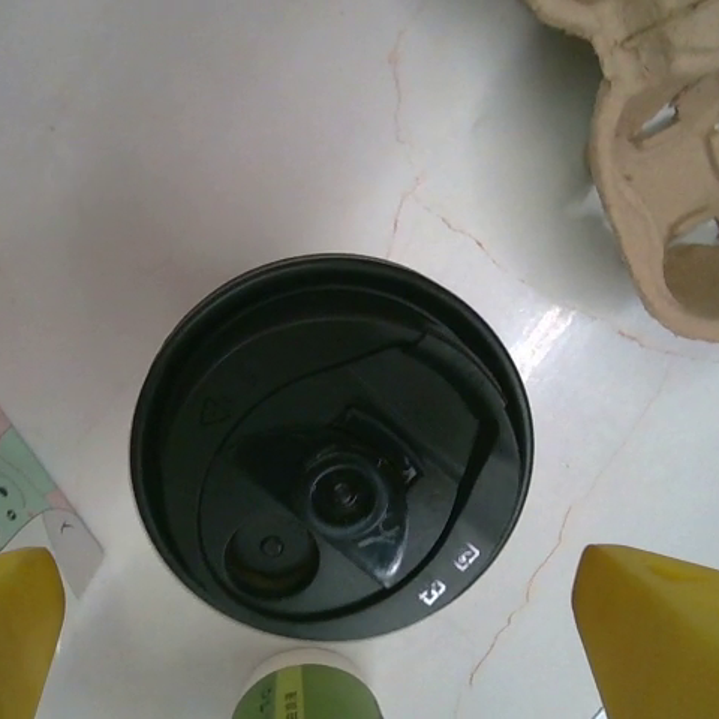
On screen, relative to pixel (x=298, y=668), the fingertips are higher.
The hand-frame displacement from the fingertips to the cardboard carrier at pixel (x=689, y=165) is 14.6 centimeters right, 4.1 centimeters up and 16.9 centimeters forward.
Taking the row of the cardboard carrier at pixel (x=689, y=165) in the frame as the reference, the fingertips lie below it.
